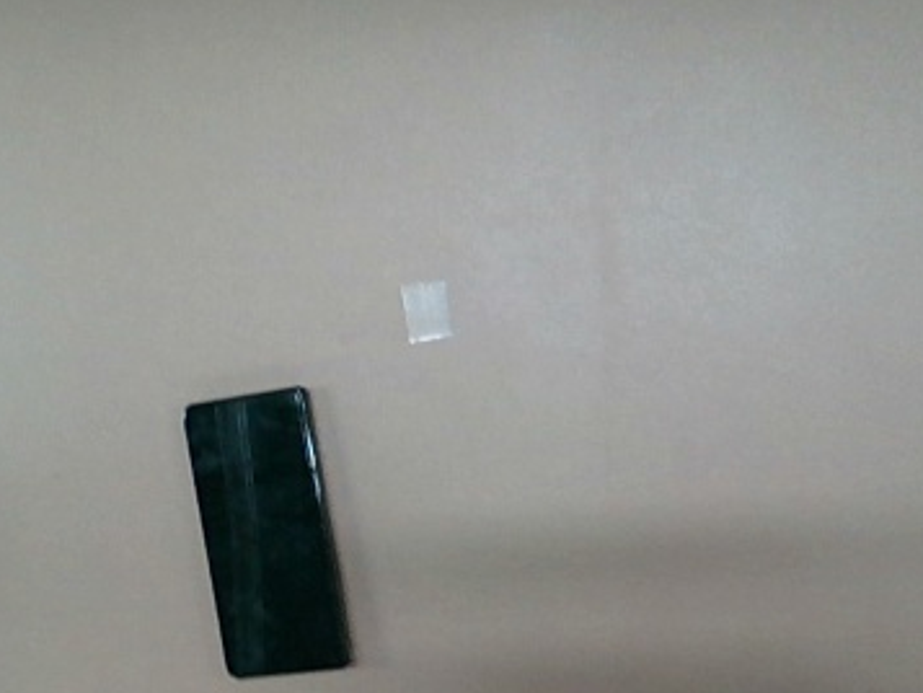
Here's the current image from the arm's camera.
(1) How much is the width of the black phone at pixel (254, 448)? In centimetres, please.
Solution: 7.3
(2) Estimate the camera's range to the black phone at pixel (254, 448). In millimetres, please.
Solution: 545
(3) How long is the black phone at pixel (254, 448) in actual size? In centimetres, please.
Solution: 15.4
